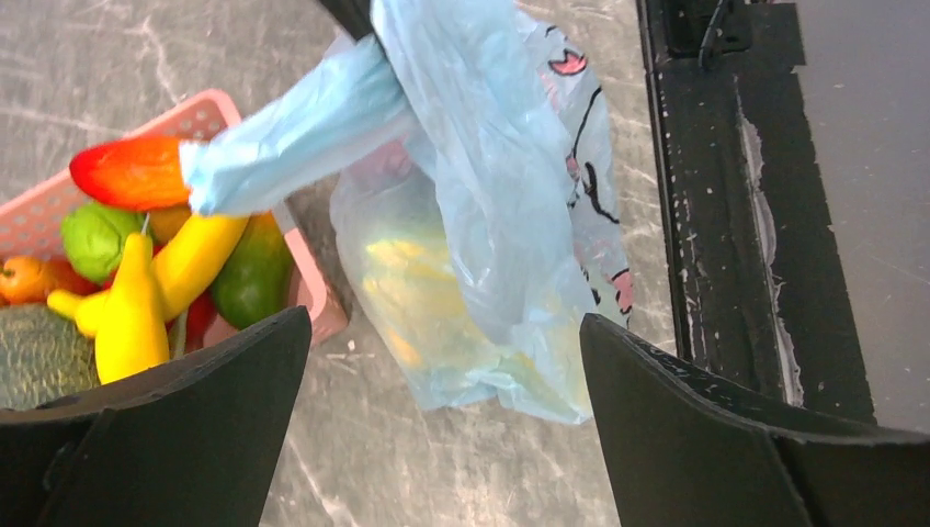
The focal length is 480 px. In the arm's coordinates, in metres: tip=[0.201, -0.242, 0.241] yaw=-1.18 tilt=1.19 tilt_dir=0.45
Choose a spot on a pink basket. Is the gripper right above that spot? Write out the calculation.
Pink basket: at (204, 114)
Going straight down, the gripper lands at: (487, 368)
Error right in the picture: about -0.226 m
Error up in the picture: about 0.197 m
Picture right, in the arm's axes = (cos(yaw), sin(yaw)) = (cos(-1.18), sin(-1.18)) = (0.381, -0.925)
Picture up, in the arm's axes = (-sin(yaw), cos(yaw)) = (0.925, 0.381)
Move = error right * picture right + error up * picture up = -0.226 * (0.381, -0.925) + 0.197 * (0.925, 0.381) = (0.096, 0.284) m
Goal = tip + move = (0.201, -0.242) + (0.096, 0.284) = (0.297, 0.042) m
Distance to move = sqrt(0.096^2 + 0.284^2) = 0.300 m
Lined up (within 0.02 m)? 0.300 >= 0.02, so no
